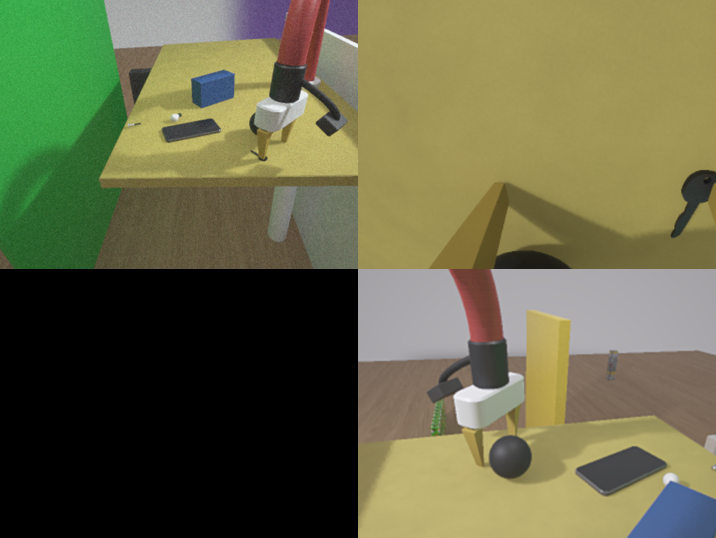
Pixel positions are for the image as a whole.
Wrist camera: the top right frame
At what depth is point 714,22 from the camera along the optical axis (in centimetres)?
8.1

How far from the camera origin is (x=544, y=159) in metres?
0.119

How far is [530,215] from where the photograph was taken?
0.457ft

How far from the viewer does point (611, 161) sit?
0.117 meters

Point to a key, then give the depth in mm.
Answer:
(695, 196), 120 mm

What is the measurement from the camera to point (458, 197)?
0.138 meters

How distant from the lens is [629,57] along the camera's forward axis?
0.092 m
